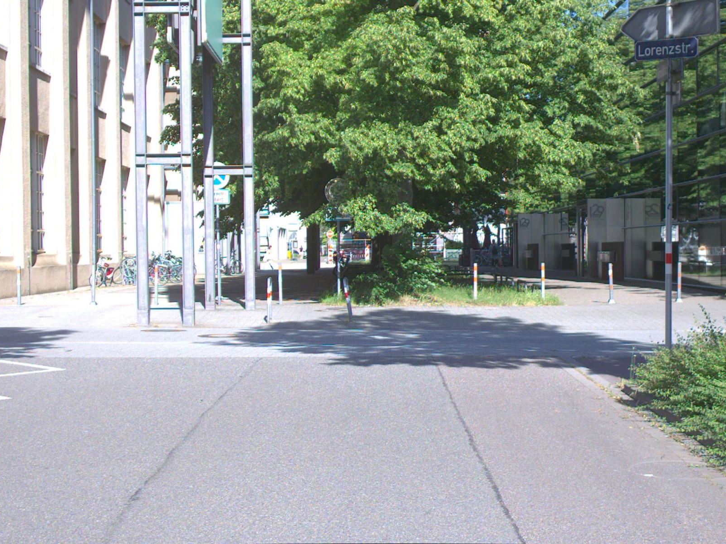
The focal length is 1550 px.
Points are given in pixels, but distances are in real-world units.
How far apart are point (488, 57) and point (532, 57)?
3.39 feet

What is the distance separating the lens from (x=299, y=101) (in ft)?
110

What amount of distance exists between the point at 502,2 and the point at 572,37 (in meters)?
2.03

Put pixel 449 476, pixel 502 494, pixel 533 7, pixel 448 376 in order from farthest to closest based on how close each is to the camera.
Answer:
pixel 533 7 > pixel 448 376 > pixel 449 476 > pixel 502 494

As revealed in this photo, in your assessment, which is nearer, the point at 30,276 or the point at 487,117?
the point at 487,117

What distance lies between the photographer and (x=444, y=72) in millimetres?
31076

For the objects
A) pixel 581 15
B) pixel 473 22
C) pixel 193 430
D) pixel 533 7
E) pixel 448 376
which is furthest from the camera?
pixel 581 15

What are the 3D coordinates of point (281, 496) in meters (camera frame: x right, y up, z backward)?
(-0.48, -1.31, -9.16)

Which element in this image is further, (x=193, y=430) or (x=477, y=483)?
(x=193, y=430)

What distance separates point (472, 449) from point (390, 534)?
9.73 ft

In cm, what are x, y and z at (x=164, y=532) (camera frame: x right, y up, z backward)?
(-103, -134, -806)

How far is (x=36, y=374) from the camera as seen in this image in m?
16.5

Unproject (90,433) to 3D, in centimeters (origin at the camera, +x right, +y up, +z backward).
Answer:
(-211, -125, -1206)

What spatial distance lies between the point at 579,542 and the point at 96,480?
3.35 meters

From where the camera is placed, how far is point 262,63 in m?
33.2

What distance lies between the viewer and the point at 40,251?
137 ft

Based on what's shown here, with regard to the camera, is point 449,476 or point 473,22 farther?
point 473,22

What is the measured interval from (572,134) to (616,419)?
2436 centimetres

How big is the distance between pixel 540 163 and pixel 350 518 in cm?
2804

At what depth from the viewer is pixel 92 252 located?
52826 mm

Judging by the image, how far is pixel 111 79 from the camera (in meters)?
59.4

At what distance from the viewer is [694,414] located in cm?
1217

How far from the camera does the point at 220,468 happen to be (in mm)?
10183
